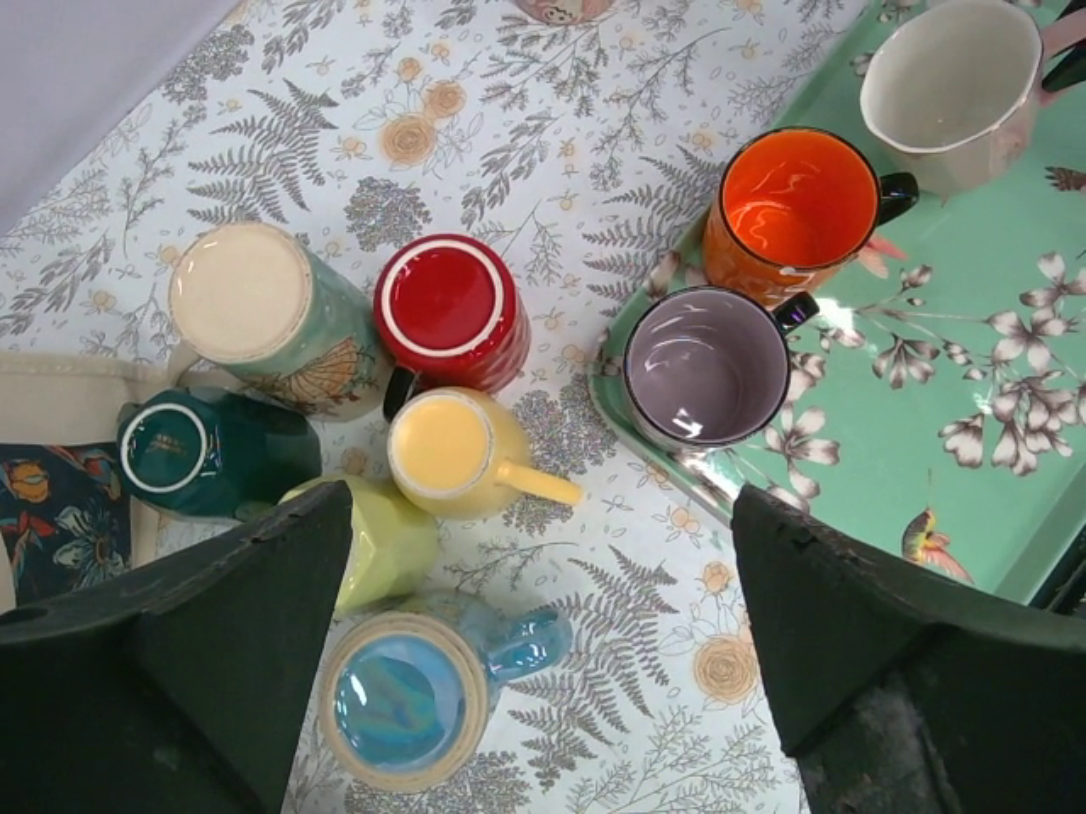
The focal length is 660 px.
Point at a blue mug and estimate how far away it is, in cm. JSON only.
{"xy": [413, 682], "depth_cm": 31.6}
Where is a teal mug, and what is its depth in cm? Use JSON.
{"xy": [201, 450], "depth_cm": 33.9}
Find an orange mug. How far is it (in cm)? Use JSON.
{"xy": [801, 202], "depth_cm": 42.3}
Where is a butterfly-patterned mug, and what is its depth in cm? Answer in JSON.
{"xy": [258, 309], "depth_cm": 32.3}
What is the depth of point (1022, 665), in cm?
5.8
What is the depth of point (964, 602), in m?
0.082
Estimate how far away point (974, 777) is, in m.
0.067
